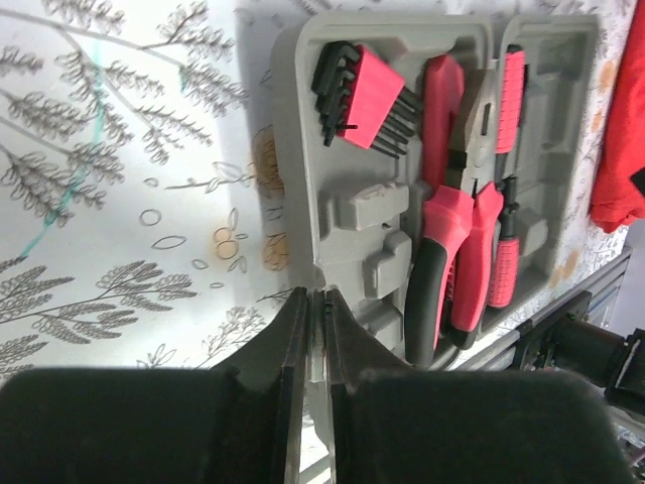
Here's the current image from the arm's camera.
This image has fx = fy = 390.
In camera coordinates, the pliers at (448, 227) has a depth of 8 inches.
In this image, the depth of point (488, 244) is roughly 9 inches.
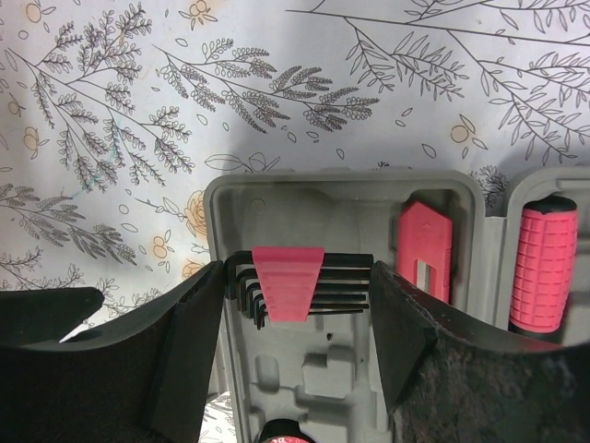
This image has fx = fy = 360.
In camera coordinates, the pink ribbed handle at (544, 268) has a depth of 6 inches.
In this image, the depth of the case at (323, 388) is roughly 8 inches.
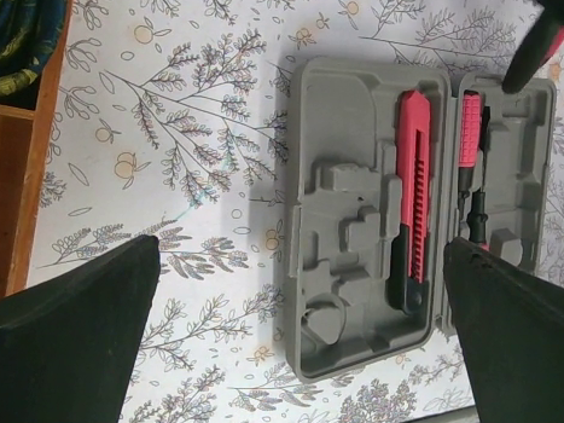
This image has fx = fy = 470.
In camera coordinates, the pink-handled screwdriver at (471, 132) has a depth of 13 inches.
In this image, the depth of point (379, 96) is roughly 12 inches.
